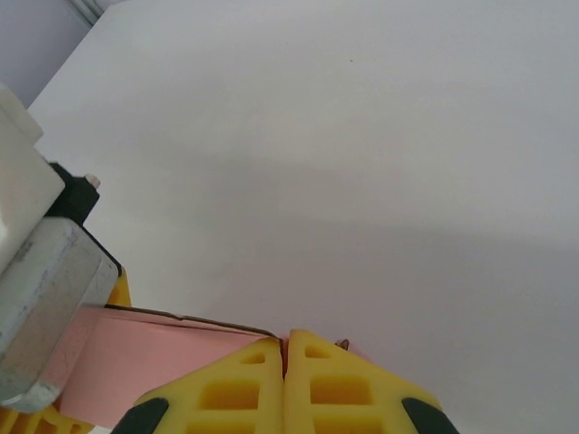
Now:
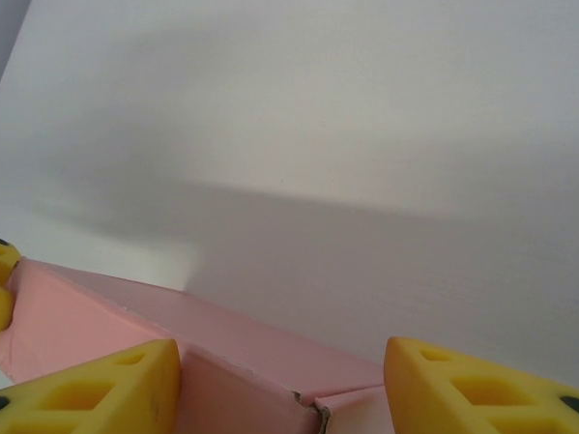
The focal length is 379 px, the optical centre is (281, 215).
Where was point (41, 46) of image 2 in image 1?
[47, 133]
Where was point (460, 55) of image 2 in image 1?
[417, 222]
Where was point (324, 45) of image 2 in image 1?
[311, 192]
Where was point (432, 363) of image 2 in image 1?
on the gripper
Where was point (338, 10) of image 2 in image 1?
[325, 166]
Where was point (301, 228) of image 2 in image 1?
hidden
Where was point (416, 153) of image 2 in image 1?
[380, 296]
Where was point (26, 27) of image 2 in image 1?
[36, 113]
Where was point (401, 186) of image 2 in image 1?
[367, 322]
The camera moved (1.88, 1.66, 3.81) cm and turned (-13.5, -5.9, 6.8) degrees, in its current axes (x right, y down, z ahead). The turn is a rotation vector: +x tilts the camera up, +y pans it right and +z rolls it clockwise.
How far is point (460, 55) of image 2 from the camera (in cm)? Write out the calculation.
Same point in image 1: (417, 222)
Lens distortion: small
Corrected for the turn = (417, 222) rotated by (13.5, 5.9, -6.8) degrees = (462, 110)
Disparity in y = 110 - 55 = 55 px
Pixels from centre = 110 - 215 = -105 px
Depth = (focal length * move down - pixels from centre * move ahead) / disparity = (379 * 1.66 - (-105) * 3.81) / 55 = (629.14 - (-400.05)) / 55 = 1029.19 / 55 = 18.7 cm
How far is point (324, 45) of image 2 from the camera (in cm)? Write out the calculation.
Same point in image 1: (311, 192)
Lens distortion: small
Corrected for the turn = (311, 192) rotated by (13.5, 5.9, -6.8) degrees = (344, 92)
Disparity in y = 92 - 45 = 47 px
Pixels from centre = 92 - 215 = -123 px
Depth = (focal length * move down - pixels from centre * move ahead) / disparity = (379 * 1.66 - (-123) * 3.81) / 47 = (629.14 - (-468.63)) / 47 = 1097.77 / 47 = 23.4 cm
